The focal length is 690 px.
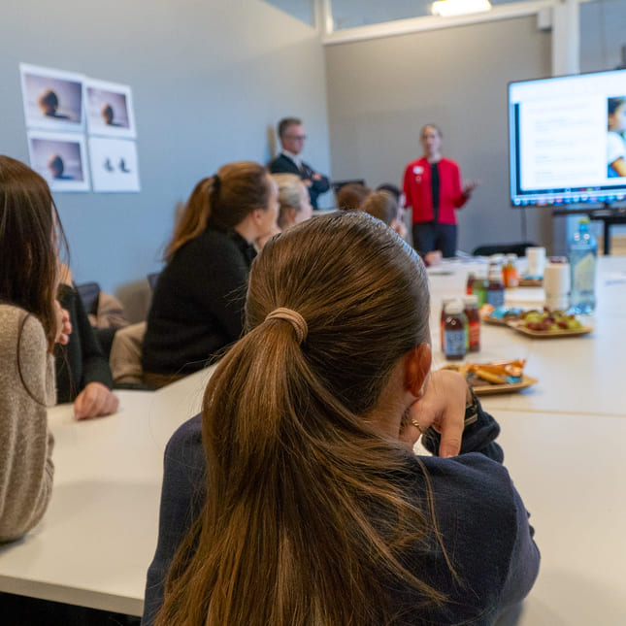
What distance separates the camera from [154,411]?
152 centimetres

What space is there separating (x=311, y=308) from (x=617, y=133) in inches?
87.5

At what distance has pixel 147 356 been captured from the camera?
2.23 meters

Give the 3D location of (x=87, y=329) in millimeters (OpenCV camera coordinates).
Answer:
(-617, 45, 1882)

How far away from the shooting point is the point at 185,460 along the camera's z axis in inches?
30.0

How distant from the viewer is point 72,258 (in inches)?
141

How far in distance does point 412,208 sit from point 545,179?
12.5ft

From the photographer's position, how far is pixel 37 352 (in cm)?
93

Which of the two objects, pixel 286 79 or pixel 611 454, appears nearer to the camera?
pixel 611 454

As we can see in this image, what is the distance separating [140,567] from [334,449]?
41cm

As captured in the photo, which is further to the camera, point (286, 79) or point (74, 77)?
point (286, 79)

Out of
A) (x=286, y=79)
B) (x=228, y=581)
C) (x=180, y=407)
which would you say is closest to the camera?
(x=228, y=581)

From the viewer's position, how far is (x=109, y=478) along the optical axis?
3.86ft

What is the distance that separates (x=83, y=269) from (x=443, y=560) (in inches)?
136

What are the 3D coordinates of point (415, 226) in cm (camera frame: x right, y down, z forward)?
(96, -81, 641)

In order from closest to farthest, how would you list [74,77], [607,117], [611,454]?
1. [611,454]
2. [607,117]
3. [74,77]

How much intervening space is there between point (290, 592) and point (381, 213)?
2.91 metres

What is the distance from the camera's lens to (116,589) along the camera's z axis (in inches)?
33.6

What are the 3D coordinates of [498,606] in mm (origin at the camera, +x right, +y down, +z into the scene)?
(187, 296, 693)

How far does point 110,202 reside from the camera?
3986mm

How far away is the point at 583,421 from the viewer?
4.20ft

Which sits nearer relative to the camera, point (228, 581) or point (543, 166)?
point (228, 581)

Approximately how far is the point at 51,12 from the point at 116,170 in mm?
881
